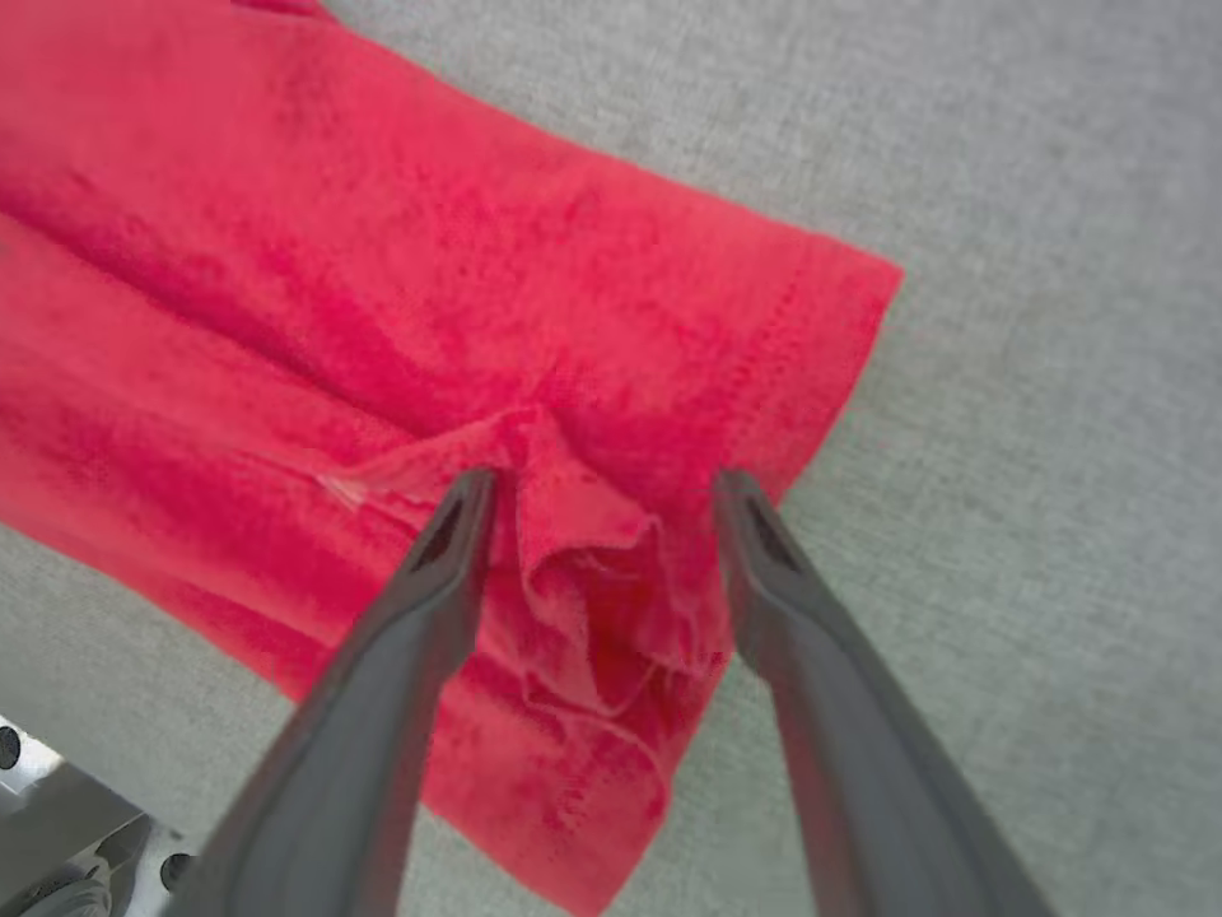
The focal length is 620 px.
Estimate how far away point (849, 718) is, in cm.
6.7
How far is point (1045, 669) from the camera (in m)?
0.12
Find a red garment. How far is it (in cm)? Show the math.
Position in the image: (215, 288)
Endpoints: (141, 592), (382, 49)
Apparent span = sqrt((382 - 141)^2 + (592 - 49)^2) = 594 px
Actual span ≈ 13.0 cm
Depth = focal length * actual span / apparent span = 620 * 13.0 / 594 = 13.6 cm
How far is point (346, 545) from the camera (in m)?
0.13
